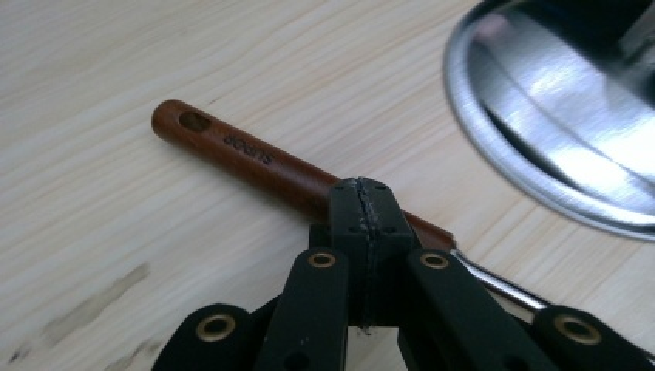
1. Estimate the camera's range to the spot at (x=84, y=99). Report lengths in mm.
168 mm or so.
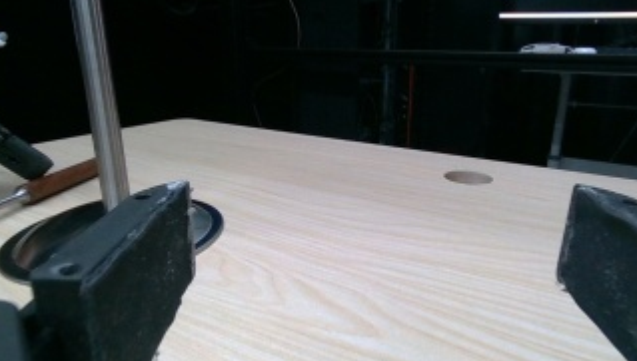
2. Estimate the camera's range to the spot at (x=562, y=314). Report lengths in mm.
221 mm or so.
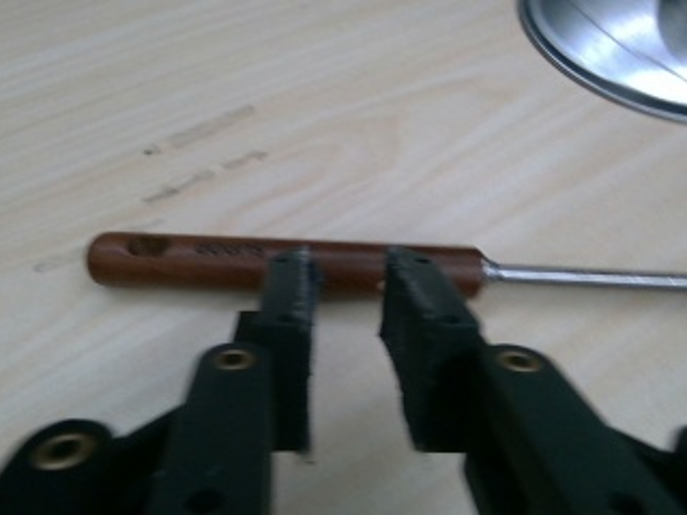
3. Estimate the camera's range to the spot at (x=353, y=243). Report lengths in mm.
153 mm or so.
